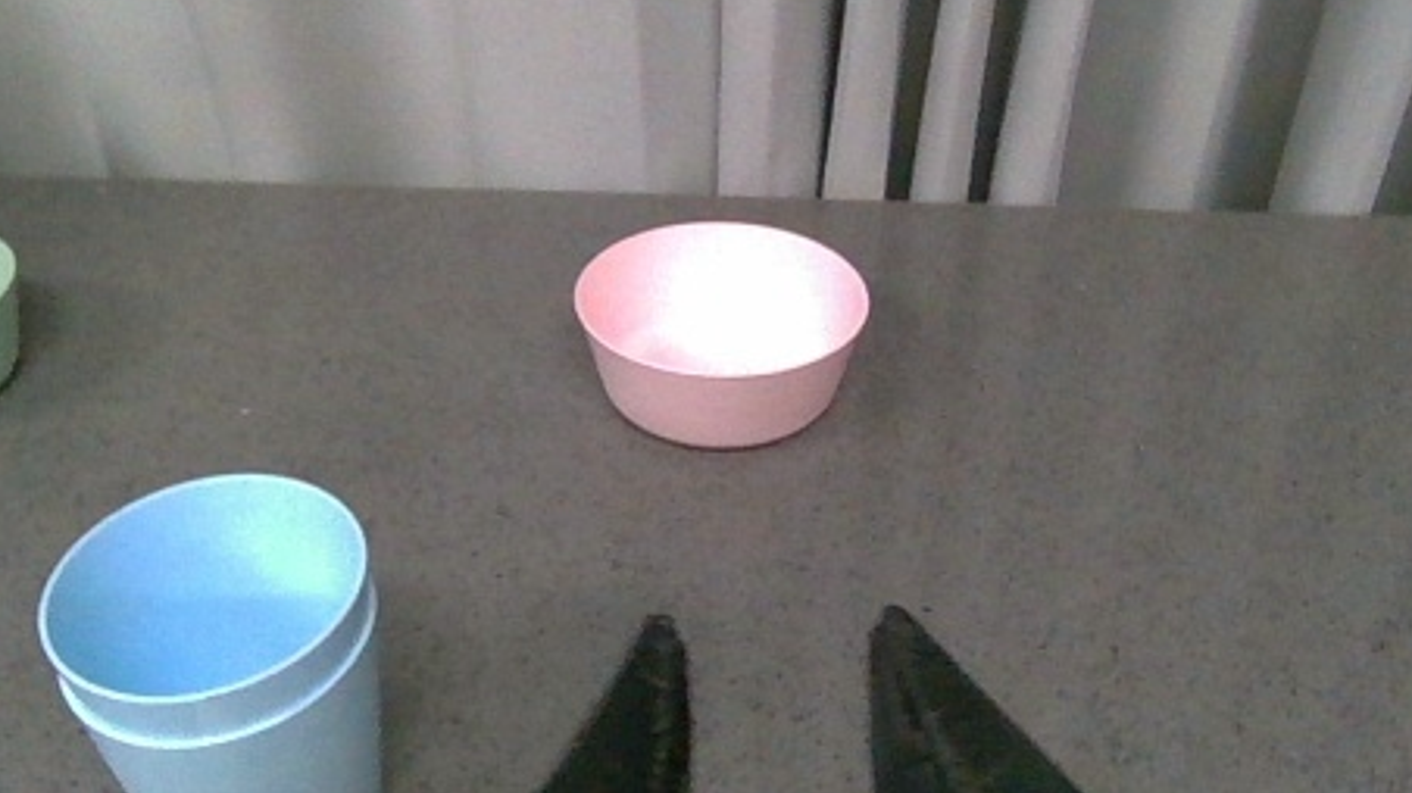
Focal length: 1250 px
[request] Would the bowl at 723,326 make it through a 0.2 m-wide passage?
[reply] Yes
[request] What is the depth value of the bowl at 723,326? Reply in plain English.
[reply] Maybe 0.560 m.
